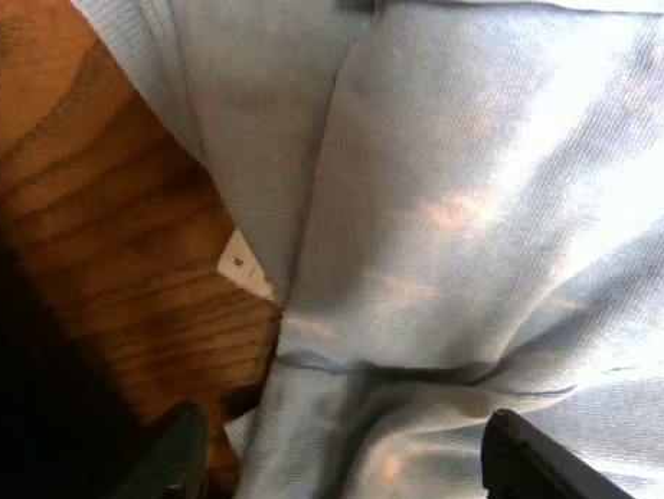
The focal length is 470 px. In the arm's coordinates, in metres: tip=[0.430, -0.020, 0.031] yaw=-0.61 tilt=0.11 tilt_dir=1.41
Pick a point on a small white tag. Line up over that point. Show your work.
Small white tag: pixel (239, 267)
Going straight down, the gripper lands at: (352, 333)
Offset right in the image ≈ -0.031 m
Offset up in the image ≈ 0.018 m
Image right, in the arm's axes = (cos(yaw), sin(yaw)) = (cos(-0.61), sin(-0.61)) = (0.820, -0.573)
Image up, in the arm's axes = (-sin(yaw), cos(yaw)) = (0.573, 0.820)
Move = offset right × image right + offset up × image up = -0.031 × (0.820, -0.573) + 0.018 × (0.573, 0.820) = (-0.015, 0.033) m
Target = tip + move = (0.430, -0.020) + (-0.015, 0.033) = (0.415, 0.013) m
Length of the move = √((-0.015)² + 0.033²) = 0.036 m
Already lined up (within 0.02 m)? 0.036 ≥ 0.02, so no
